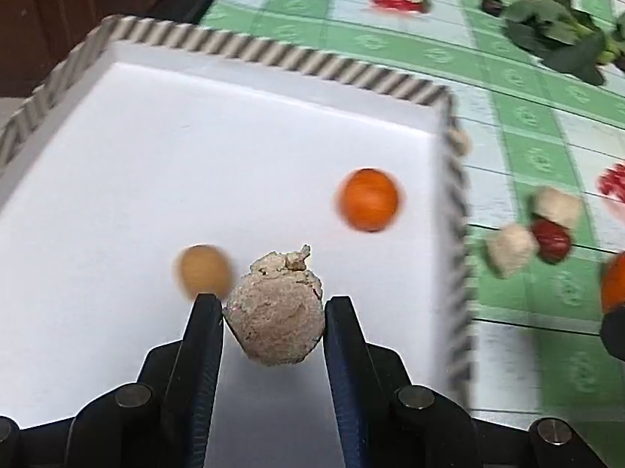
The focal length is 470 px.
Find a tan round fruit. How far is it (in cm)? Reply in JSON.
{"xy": [202, 268], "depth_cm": 18.6}
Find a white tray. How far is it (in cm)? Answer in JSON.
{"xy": [44, 288], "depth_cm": 19.1}
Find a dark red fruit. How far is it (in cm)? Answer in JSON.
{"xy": [554, 241], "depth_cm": 22.1}
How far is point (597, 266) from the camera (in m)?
0.227
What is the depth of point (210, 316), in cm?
11.2
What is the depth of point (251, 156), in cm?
25.8
